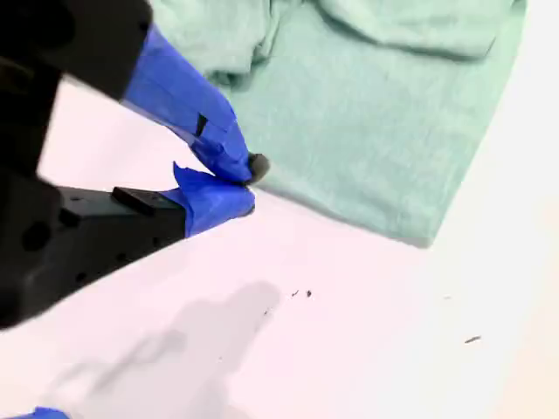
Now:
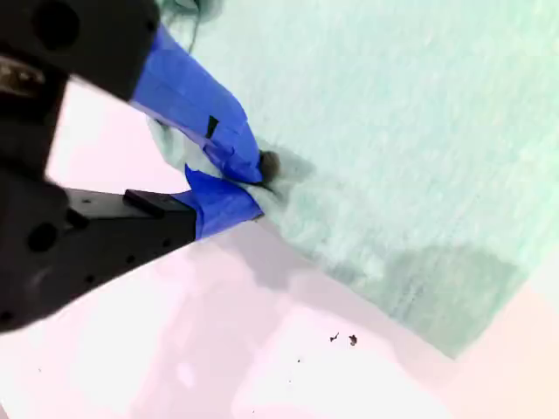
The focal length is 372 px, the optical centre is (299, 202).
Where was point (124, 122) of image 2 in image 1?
[114, 133]
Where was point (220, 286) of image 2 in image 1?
[192, 263]
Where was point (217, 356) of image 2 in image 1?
[181, 324]
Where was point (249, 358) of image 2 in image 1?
[215, 321]
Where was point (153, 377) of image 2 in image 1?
[103, 355]
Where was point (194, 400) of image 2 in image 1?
[150, 369]
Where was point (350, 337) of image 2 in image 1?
[307, 292]
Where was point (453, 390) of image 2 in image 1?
[381, 318]
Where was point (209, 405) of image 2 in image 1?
[167, 371]
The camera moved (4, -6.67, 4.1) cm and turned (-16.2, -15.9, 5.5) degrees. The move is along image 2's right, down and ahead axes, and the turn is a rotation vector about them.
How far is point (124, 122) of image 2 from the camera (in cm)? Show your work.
Same point in image 1: (114, 133)
Lens distortion: too large to triangulate
Depth by eye: about 22.0 cm
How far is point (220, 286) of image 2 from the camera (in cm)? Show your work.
Same point in image 1: (192, 263)
Lens distortion: too large to triangulate
Depth by eye: about 18.2 cm
